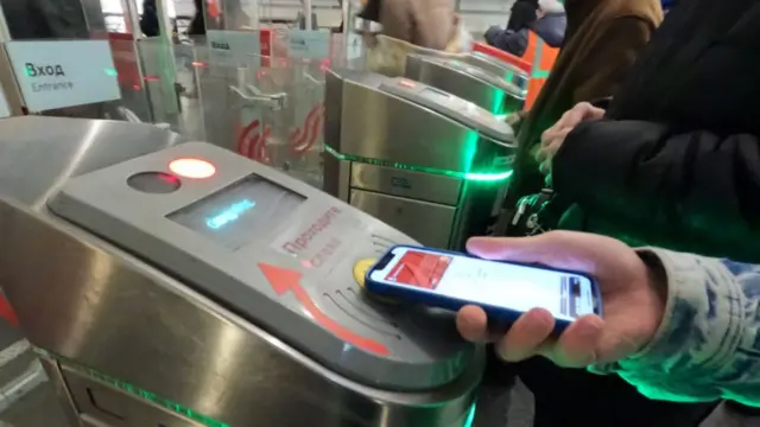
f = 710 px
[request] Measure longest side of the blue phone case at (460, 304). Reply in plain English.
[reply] About 5.5 inches.
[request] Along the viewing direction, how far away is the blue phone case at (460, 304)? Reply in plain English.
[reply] The blue phone case at (460, 304) sits about 16.2 inches away.
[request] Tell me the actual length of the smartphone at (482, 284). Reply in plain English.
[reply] It comes to about 5.6 inches.
